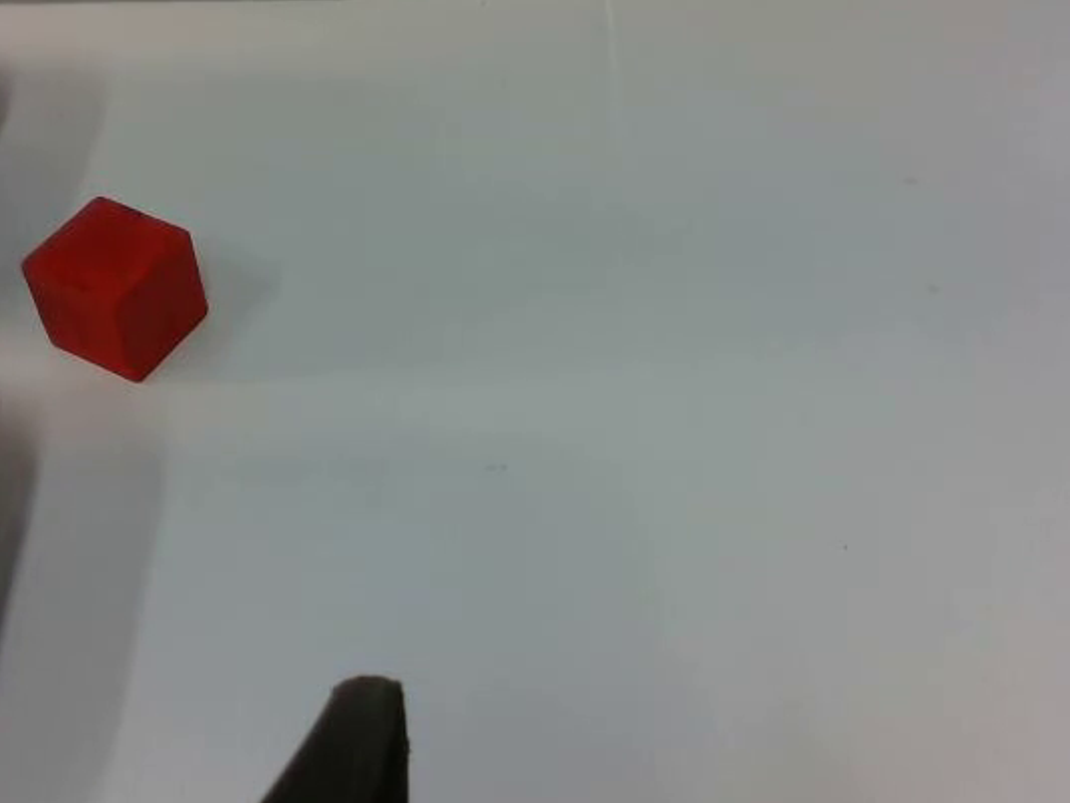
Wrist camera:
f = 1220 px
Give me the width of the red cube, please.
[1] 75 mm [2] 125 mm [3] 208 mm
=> 1
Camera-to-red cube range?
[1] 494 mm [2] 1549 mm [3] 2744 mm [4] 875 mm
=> 1
